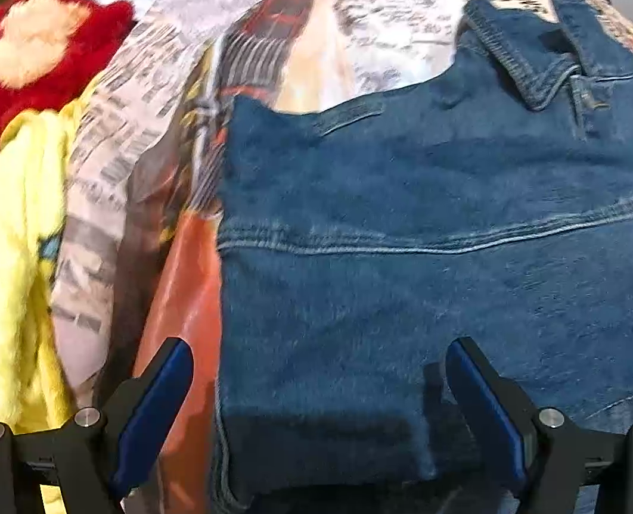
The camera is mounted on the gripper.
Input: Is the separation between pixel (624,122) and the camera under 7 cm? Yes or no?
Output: no
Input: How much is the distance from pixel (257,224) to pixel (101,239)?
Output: 0.092 m
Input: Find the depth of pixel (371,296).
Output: 0.160 m
